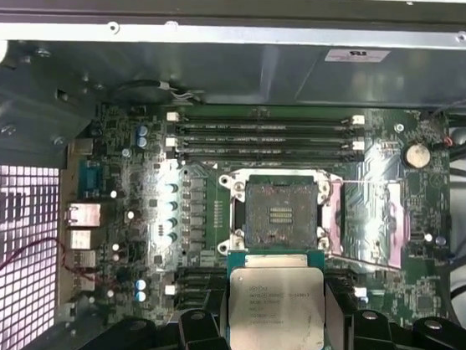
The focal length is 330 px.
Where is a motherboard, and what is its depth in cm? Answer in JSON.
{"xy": [192, 186], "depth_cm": 27.5}
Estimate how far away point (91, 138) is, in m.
0.254
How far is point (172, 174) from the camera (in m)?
0.277
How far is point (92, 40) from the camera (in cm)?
13.0
